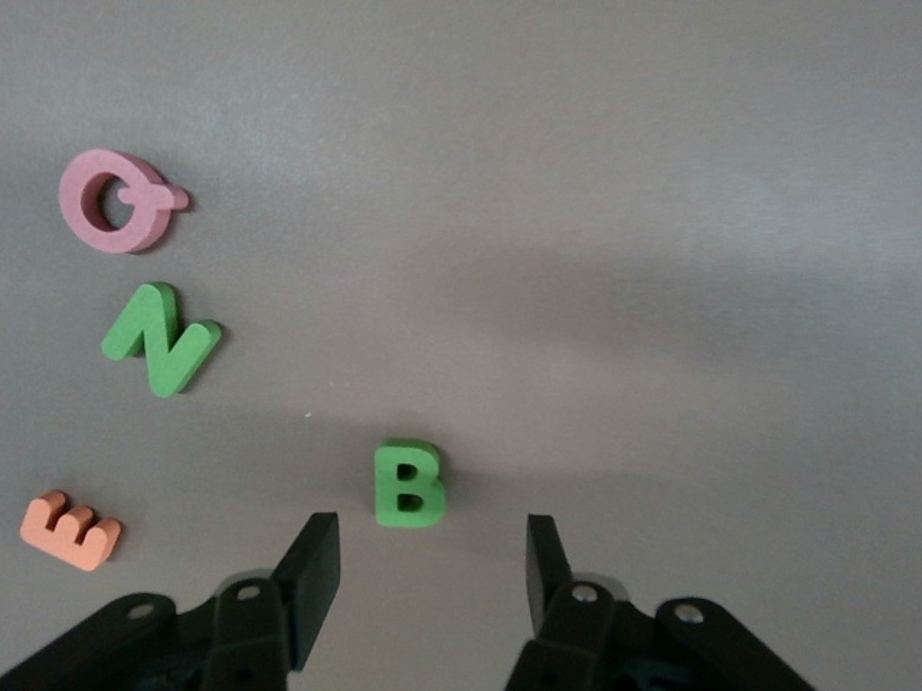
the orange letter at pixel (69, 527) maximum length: 3.5 centimetres
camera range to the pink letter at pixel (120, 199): 17.9 centimetres
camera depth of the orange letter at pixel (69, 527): 20.8 centimetres
